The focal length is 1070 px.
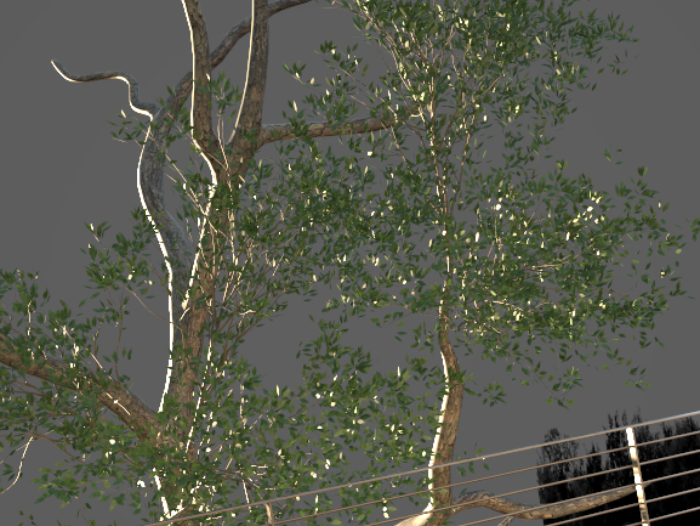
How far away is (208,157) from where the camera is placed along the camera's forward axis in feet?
38.5

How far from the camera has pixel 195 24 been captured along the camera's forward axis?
11110 millimetres

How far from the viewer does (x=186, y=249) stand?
1323 centimetres

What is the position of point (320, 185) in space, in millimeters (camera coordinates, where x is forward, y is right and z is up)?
(7623, -197, 545)

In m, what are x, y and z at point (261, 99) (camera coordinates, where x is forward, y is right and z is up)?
(11.74, -0.93, 1.76)

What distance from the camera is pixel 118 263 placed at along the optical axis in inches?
288

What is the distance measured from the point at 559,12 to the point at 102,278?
425 centimetres

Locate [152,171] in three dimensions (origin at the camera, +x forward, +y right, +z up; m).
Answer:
(14.11, -2.51, 1.16)

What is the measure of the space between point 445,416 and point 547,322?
2773mm

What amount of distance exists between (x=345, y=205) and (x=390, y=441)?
1.74 m

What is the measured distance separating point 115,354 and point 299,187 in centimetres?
179

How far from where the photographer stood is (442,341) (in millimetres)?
9284

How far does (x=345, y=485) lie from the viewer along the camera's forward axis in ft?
13.5

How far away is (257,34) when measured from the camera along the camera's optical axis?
458 inches

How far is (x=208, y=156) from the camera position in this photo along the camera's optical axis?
1171 cm

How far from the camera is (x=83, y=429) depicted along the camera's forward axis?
7605mm
